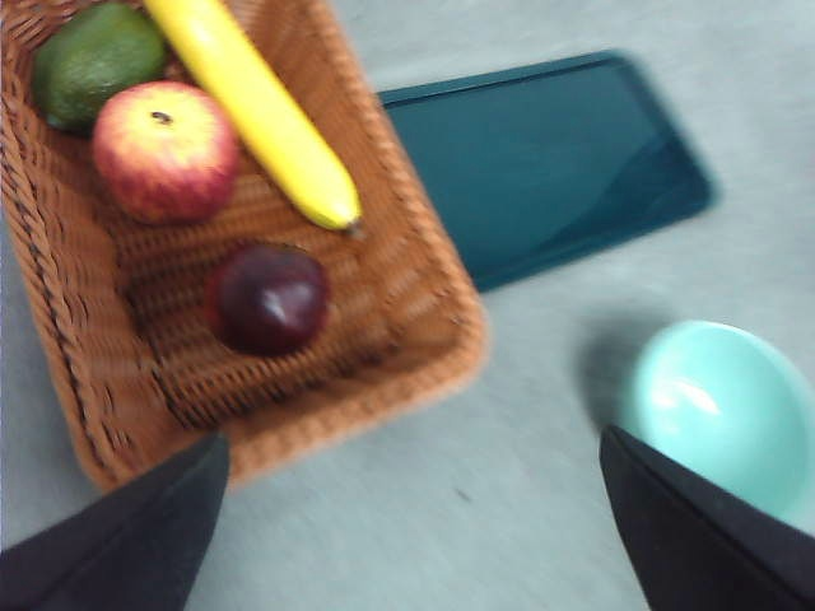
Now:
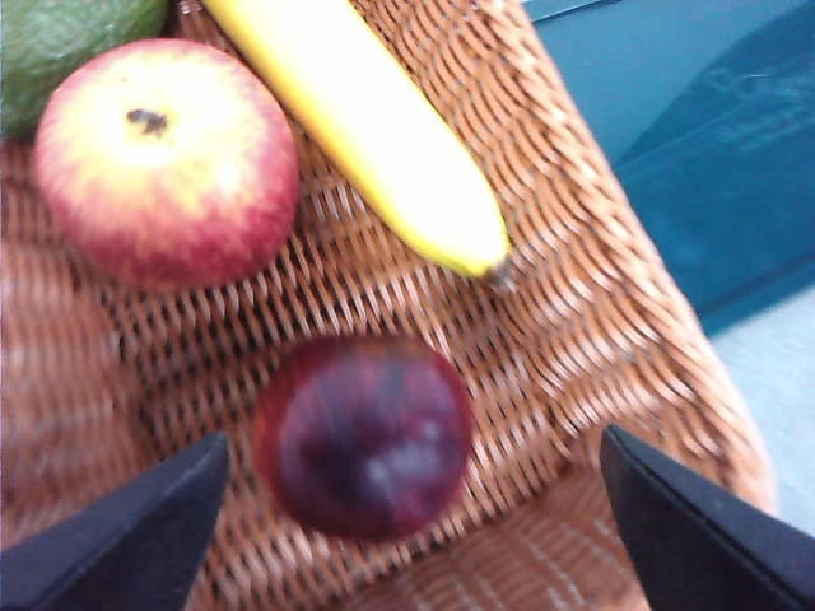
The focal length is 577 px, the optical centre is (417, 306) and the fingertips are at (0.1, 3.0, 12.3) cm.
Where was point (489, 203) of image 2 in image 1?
[351, 188]
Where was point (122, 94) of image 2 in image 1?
[149, 104]
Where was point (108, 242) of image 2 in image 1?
[134, 176]
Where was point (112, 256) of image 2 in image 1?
[134, 186]
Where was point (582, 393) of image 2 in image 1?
[404, 305]
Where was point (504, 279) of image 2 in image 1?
[357, 230]
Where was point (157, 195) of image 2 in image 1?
[165, 153]
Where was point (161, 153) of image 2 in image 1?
[168, 133]
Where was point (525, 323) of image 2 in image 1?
[374, 265]
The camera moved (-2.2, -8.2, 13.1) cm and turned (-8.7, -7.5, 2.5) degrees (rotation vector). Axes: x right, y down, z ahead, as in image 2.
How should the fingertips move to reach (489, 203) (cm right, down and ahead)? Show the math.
Match in image 1: (351, 188)
Lens distortion: small
Corrected for the turn = (351, 188) rotated by (8.7, 7.5, -2.5) degrees = (418, 96)
Shift in y = 96 - 203 = -107 px
Pixels from centre = 96 - 306 = -210 px
Depth = (focal length * move down - pixels from centre * move ahead) / shift = (577 * (-8.2) - (-210) * 13.1) / (-107) = (-4731.4 - (-2751)) / (-107) = -1980.4 / (-107) = 18.5 cm
Right of the camera = (x - centre x) * depth / focal length = (489 - 417) * 18.5 / 577 = 2.3 cm
Down from the camera = (y - centre y) * depth / focal length = (203 - 306) * 18.5 / 577 = -3.3 cm
Offset = (right, down, depth) - fingertips = (2.3, -3.3, 18.5) - (0.1, 3.0, 12.3) = (2.2, -6.3, 6.2) cm
Between the fingers? no
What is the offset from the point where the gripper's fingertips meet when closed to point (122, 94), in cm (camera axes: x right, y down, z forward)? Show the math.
Match in image 1: (149, 104)
Lens distortion: small
Corrected for the turn = (149, 104) rotated by (8.7, 7.5, -2.5) degrees = (212, 24)
Shift in x = 212 - 122 = 90 px
Pixels from centre = 212 - 417 = -205 px
Depth = (focal length * move right - pixels from centre * move ahead) / shift = (577 * (-2.2) - (-205) * 13.1) / 90 = (-1269.4 - (-2685.5)) / 90 = 1416.1 / 90 = 15.7 cm
Right of the camera = (x - centre x) * depth / focal length = (122 - 417) * 15.7 / 577 = -8.0 cm
Down from the camera = (y - centre y) * depth / focal length = (94 - 306) * 15.7 / 577 = -5.8 cm
Offset = (right, down, depth) - fingertips = (-8.0, -5.8, 15.7) - (0.1, 3.0, 12.3) = (-8.1, -8.8, 3.4) cm
Between the fingers? no
